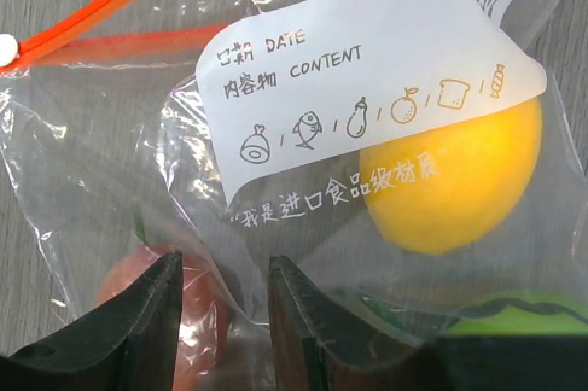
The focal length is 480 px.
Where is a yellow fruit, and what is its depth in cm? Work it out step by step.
Position in the image: (471, 167)
Edges: (369, 211), (536, 161)
Span in pixels = √((536 − 369)² + (211 − 161)²) = 174 px
Real span ≈ 6.4 cm
Distance = focal length × real span ÷ span in pixels = 480 × 6.4 ÷ 174 = 17.7 cm
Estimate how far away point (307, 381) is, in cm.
7.1
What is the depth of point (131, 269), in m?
0.242
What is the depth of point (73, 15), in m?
0.235
